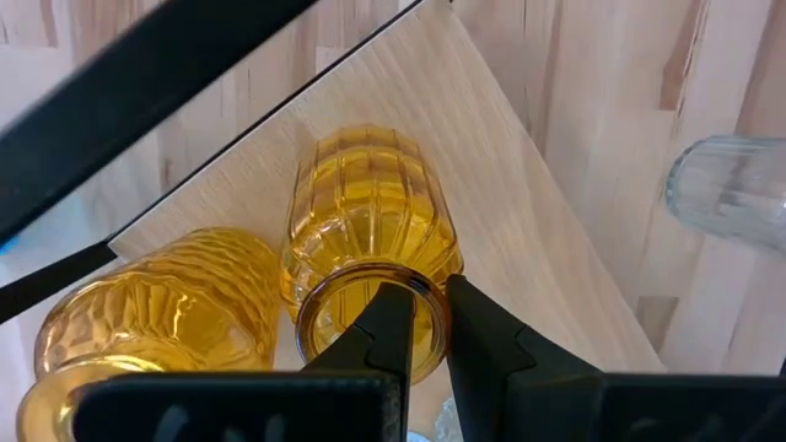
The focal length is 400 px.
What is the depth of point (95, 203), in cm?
22.6
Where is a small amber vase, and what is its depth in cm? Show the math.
Position in the image: (370, 225)
Edges: (286, 233), (462, 266)
Size in the image = √((462 − 286)² + (266 − 233)²) = 179 px
Real size ≈ 4.9 cm
Distance from the camera = focal length × real size / size in the image = 400 × 4.9 / 179 = 10.9 cm
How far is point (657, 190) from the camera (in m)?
0.259
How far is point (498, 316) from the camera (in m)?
0.078
